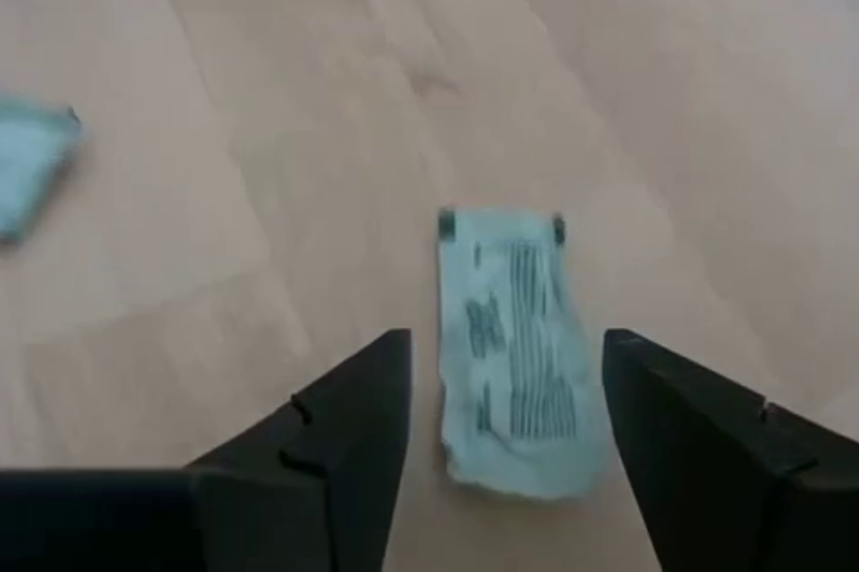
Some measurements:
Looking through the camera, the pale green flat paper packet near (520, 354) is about 0.120 metres away.
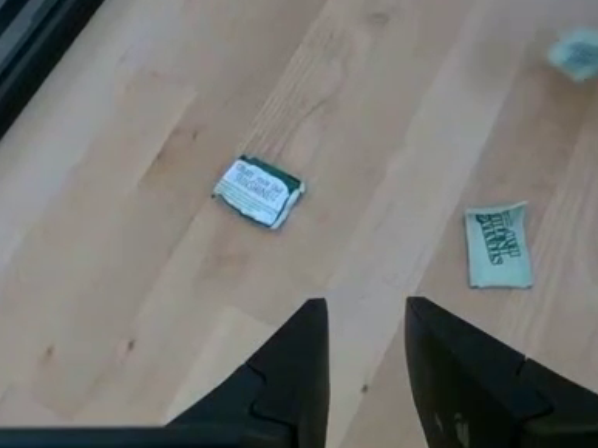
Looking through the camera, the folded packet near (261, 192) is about 0.314 metres away.
